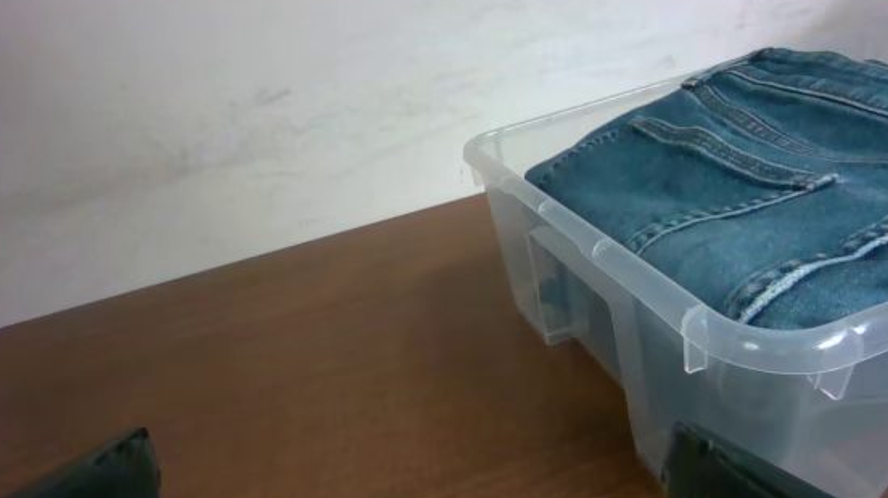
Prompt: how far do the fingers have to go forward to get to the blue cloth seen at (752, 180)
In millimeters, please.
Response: 179 millimeters

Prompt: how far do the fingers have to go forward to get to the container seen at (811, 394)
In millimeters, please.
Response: 64 millimeters

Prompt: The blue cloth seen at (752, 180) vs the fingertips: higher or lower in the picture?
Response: higher

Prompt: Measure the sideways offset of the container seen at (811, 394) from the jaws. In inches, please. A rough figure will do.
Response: right 5 inches

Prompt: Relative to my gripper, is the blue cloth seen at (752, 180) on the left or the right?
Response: right

